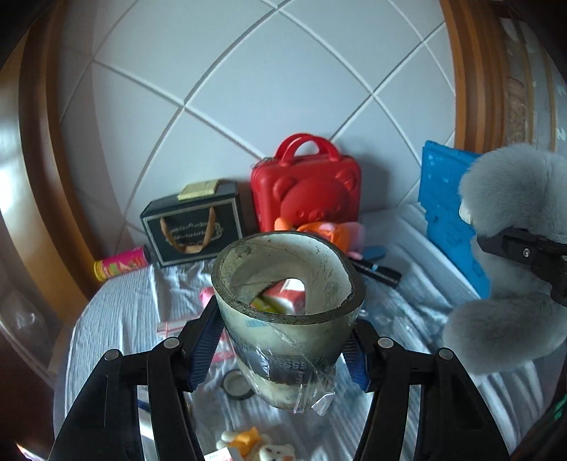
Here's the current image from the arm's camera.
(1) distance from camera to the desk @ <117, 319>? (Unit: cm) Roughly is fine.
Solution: About 42 cm.
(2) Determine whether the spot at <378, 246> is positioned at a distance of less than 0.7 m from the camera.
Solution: Yes.
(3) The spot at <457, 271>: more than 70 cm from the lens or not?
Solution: No.
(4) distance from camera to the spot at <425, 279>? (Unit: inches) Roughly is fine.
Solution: About 18 in.
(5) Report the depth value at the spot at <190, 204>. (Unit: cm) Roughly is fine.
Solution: About 51 cm.
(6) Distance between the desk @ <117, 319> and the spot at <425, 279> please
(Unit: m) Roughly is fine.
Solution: About 0.78 m.
